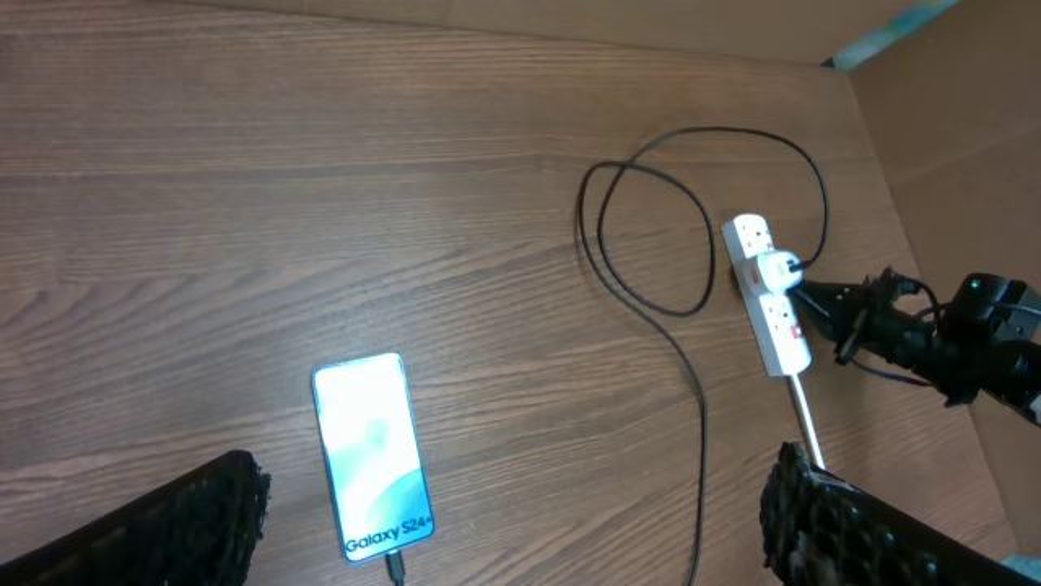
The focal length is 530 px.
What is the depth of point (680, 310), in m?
0.628
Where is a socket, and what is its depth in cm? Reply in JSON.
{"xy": [745, 230], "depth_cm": 67.0}
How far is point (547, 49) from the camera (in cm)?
64.1
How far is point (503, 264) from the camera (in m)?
0.545
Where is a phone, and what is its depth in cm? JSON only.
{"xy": [378, 479], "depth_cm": 43.8}
